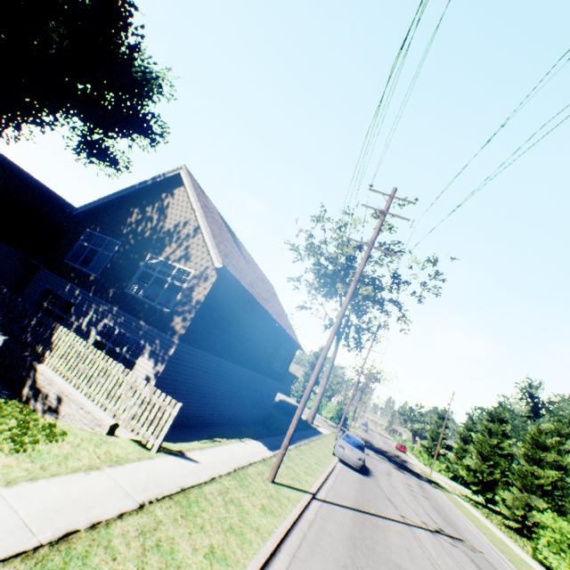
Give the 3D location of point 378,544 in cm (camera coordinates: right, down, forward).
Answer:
(283, 781, 858)

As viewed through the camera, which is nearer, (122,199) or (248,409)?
(122,199)

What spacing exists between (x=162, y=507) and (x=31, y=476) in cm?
217

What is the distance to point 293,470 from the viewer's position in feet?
36.5

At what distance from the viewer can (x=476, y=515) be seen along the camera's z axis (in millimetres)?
23734

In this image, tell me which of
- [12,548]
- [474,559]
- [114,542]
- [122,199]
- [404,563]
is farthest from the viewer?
[122,199]

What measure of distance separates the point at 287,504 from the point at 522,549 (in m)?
21.7

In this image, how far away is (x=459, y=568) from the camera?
32.3ft

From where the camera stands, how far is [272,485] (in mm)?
8680

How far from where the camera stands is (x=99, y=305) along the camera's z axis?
13.0 m

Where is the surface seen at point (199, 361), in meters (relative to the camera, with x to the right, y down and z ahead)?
(-3.85, 3.41, 12.76)

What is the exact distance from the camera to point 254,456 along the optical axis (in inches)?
414

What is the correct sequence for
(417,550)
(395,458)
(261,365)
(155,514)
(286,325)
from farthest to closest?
(395,458) → (286,325) → (261,365) → (417,550) → (155,514)

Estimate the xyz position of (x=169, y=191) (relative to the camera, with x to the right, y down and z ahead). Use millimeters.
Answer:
(-6115, -4981, 15109)

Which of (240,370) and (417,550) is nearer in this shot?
(417,550)

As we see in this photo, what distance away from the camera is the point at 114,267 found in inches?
544

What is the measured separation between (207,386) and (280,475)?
227 inches

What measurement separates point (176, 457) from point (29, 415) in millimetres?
3413

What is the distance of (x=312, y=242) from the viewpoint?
36531 mm

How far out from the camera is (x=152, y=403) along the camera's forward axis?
7.76 meters

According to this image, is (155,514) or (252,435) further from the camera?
(252,435)

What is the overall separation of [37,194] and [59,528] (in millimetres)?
27490

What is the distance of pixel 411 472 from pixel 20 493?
3727 cm
